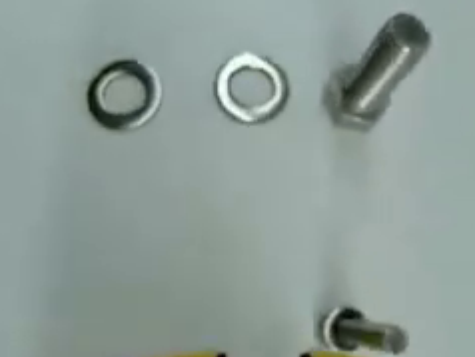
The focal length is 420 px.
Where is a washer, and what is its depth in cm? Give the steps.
Position in the image: (248, 114)
Endpoints: (218, 73), (284, 106)
Size in the image = √((284 − 218)² + (106 − 73)²) = 74 px
Physical size ≈ 3.5 cm
Distance = focal length × physical size / size in the image = 420 × 3.5 / 74 = 19.9 cm
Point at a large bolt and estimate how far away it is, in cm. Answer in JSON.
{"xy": [360, 90], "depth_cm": 17.8}
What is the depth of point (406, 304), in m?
0.181
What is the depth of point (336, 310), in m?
0.175
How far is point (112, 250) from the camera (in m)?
0.173
